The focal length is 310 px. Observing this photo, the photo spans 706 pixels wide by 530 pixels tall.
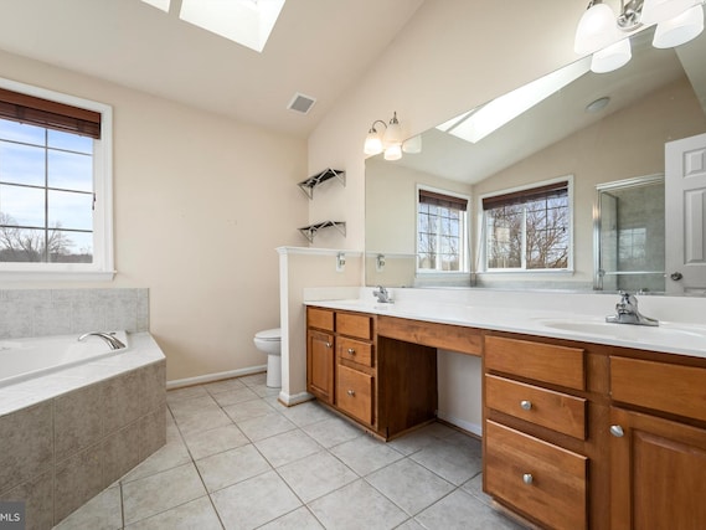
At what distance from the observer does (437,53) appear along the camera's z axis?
83.4 inches

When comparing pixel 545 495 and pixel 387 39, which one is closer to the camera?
pixel 545 495

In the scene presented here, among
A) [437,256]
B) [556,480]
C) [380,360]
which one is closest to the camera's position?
[556,480]

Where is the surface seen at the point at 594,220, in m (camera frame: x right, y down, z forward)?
(1.09, -0.20, 1.48)

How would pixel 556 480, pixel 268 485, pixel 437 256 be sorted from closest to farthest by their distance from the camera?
pixel 556 480
pixel 268 485
pixel 437 256

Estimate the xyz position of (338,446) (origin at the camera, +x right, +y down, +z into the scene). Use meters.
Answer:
(-0.09, 1.04, 1.79)

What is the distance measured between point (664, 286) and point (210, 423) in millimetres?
2491

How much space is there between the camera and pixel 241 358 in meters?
2.96

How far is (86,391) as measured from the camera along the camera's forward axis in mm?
1327

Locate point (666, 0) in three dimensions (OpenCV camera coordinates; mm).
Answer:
(1174, -993, 1244)

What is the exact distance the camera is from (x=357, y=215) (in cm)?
274

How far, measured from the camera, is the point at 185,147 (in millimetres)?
2695

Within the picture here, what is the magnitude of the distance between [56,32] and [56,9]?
178mm

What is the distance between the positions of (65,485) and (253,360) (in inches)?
72.5

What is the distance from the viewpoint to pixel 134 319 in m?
2.43

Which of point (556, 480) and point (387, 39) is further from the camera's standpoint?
point (387, 39)

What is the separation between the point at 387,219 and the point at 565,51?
1.37 m

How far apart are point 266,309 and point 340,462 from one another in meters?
1.81

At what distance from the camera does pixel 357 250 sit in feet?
8.90

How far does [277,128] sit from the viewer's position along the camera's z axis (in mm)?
3201

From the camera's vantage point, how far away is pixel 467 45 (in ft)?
6.40

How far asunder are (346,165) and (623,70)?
74.8 inches

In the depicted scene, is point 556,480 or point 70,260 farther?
point 70,260
